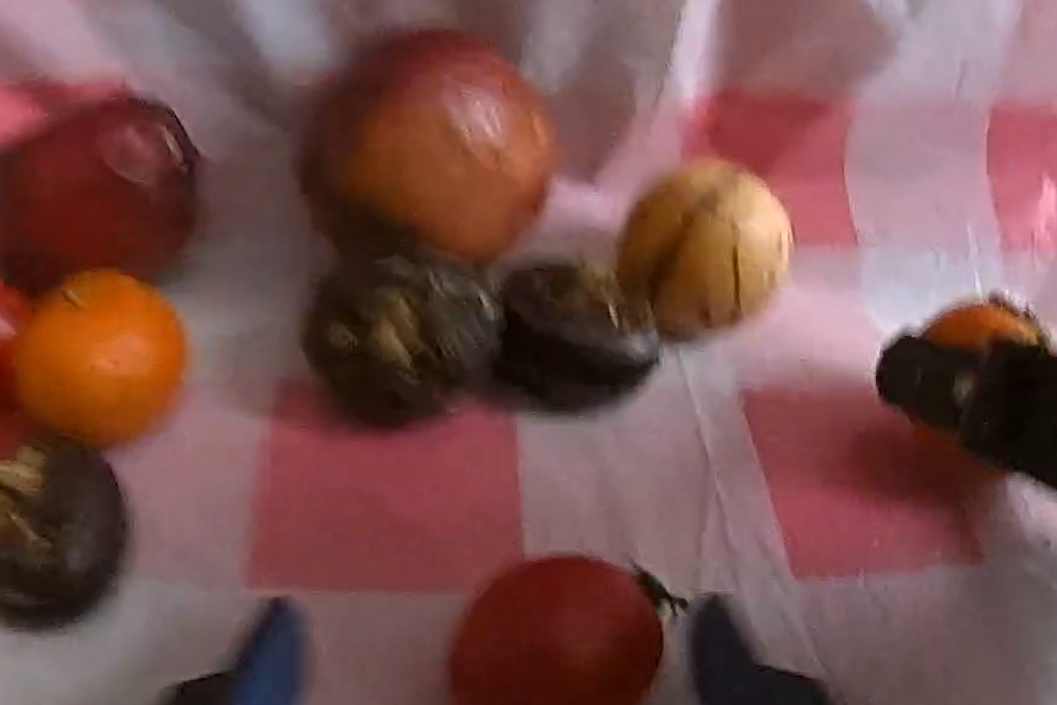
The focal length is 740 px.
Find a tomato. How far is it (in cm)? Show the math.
Pixel: (557, 652)
Endpoints: (455, 629), (653, 683)
Apparent size = √((653 − 455)² + (683 − 629)²) = 205 px
Actual size ≈ 3.3 cm
Distance = focal length × actual size ÷ apparent size = 740 × 3.3 ÷ 205 = 11.9 cm
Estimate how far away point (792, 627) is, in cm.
14.0
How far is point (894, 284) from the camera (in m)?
0.21
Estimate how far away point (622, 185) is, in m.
0.22
